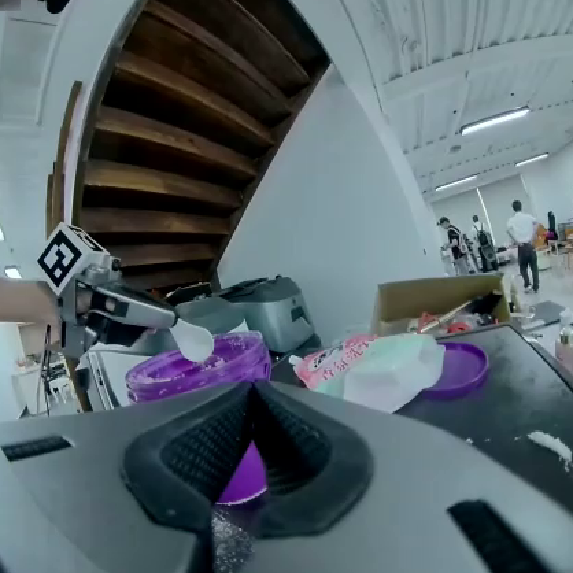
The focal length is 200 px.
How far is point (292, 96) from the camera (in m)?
1.247
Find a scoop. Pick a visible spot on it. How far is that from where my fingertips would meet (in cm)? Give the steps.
Where the fingertips would meet: pixel (248, 377), depth ≈ 10.7 cm
Scoop: pixel (192, 337), depth ≈ 25.4 cm
Forward = object depth - fingertip depth = 25.4 - 10.7 = 14.7 cm
Right of the fingertips ≈ -8.2 cm
Down from the fingertips ≈ 2.0 cm
Straight-line distance = √(forward² + right² + down²) = √(14.7² + (-8.2)² + 2.0²) = 17.0 cm
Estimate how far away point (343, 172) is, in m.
1.232
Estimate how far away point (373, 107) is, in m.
1.343
